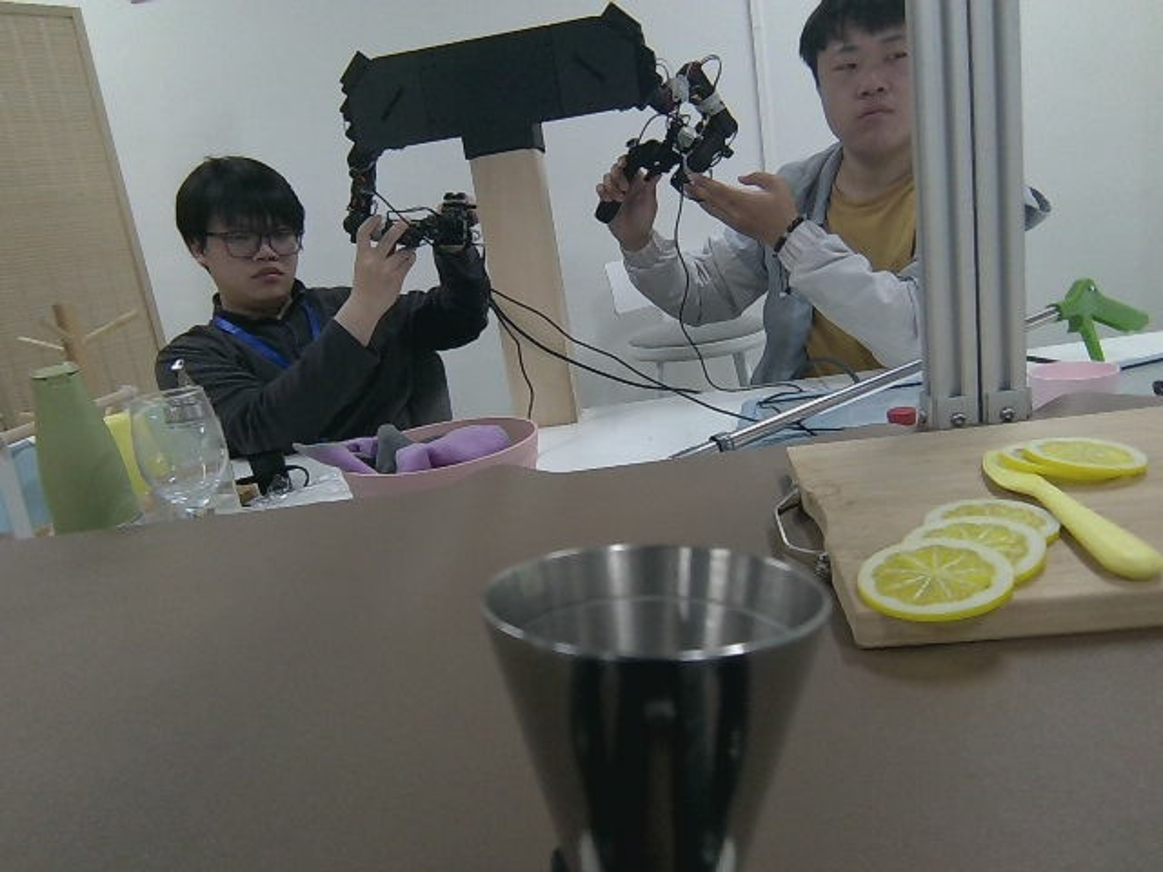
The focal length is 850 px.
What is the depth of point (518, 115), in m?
1.152
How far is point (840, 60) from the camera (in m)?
1.158
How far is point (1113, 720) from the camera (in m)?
0.280
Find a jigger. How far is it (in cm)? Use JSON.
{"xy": [656, 662], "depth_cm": 10.7}
